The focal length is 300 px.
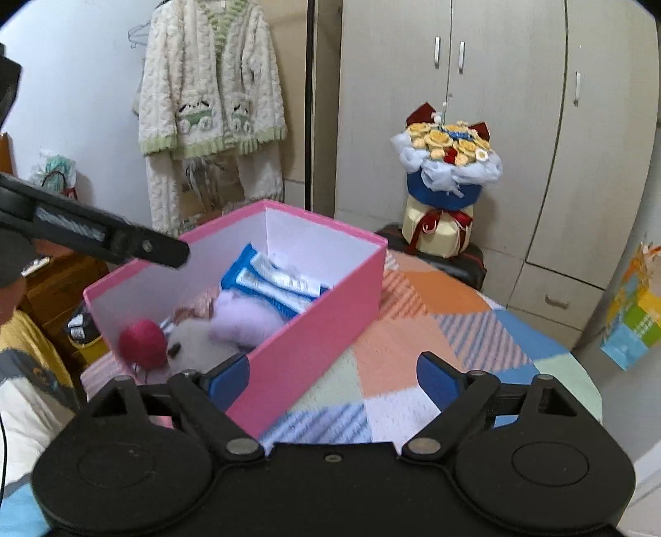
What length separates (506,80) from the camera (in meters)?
0.620

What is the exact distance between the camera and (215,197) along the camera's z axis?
1.512 metres

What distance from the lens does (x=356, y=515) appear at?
3.9 cm

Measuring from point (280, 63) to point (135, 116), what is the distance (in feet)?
2.531

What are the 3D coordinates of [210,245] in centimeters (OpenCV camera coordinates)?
(-16.1, -5.8, 38.2)

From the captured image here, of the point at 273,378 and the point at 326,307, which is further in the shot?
the point at 326,307

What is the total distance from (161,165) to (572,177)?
4.300 feet

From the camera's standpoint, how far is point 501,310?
449mm

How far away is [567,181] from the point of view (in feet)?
2.225

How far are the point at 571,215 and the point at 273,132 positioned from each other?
106.9cm

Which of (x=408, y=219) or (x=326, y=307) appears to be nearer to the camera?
(x=326, y=307)

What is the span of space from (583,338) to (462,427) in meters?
1.254

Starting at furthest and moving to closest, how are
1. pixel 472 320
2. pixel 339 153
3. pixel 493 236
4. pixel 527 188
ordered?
pixel 339 153 > pixel 493 236 > pixel 527 188 > pixel 472 320

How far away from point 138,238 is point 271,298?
0.614ft

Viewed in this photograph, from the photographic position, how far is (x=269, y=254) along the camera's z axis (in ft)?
1.595

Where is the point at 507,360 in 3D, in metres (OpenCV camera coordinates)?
(0.228, 0.094, 0.348)

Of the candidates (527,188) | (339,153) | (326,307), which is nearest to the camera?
(326,307)

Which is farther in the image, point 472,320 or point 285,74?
point 285,74

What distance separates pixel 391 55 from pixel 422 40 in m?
0.112

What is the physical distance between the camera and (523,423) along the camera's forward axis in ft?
0.185

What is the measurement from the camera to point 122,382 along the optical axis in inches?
2.88

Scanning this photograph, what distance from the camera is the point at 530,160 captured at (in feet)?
2.341

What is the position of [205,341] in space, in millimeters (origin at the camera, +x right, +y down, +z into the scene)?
(-117, 48, 264)
